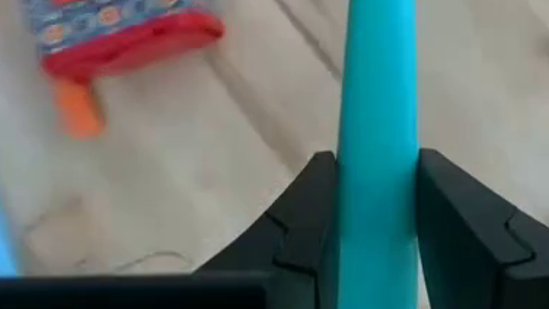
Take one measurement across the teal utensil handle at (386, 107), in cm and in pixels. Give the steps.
Real span ≈ 1.6 cm
Edge pixels: (343, 107), (416, 108)
Span in the image = √((416 − 343)² + (108 − 107)²) = 73 px
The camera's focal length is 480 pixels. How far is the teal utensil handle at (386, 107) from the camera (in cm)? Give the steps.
Distance from the camera = focal length × real span ÷ span in the image = 480 × 1.6 ÷ 73 = 10.5 cm
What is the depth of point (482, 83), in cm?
21.1
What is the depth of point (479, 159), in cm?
21.3
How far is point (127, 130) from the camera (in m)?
0.223
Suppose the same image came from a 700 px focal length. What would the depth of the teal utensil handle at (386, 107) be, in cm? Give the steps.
Distance from the camera = focal length × real span ÷ span in the image = 700 × 1.6 ÷ 73 = 15.3 cm
